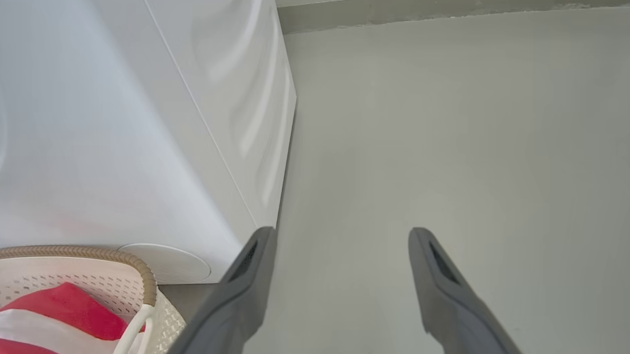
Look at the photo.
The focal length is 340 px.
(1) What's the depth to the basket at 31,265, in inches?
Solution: about 15.9 inches
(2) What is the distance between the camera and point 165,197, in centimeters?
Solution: about 31.2 centimeters
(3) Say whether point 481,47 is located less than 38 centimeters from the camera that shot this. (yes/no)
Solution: no
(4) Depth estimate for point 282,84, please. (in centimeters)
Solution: about 63.2 centimeters
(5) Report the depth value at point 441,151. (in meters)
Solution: about 0.598 meters
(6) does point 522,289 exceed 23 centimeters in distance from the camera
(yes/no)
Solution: yes
